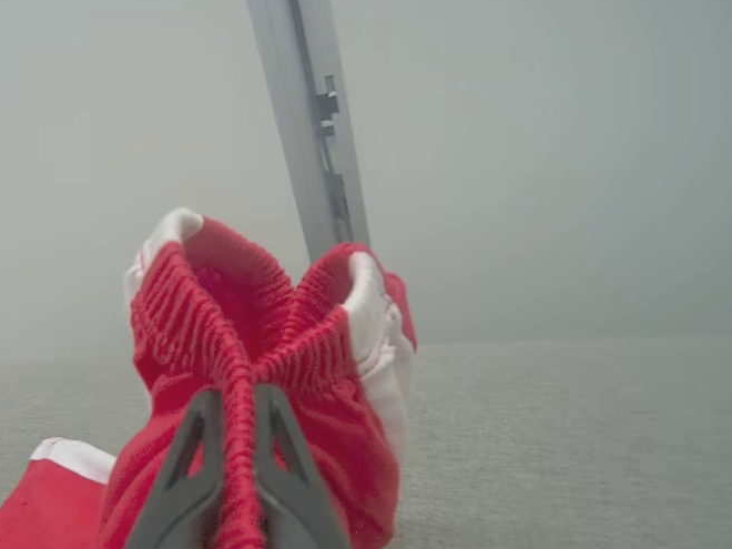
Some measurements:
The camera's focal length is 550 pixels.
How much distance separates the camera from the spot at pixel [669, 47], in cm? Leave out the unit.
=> 50.8
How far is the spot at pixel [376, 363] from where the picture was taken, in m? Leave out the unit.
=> 0.128
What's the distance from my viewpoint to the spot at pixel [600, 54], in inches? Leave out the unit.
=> 20.5
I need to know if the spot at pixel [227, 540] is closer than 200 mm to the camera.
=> Yes
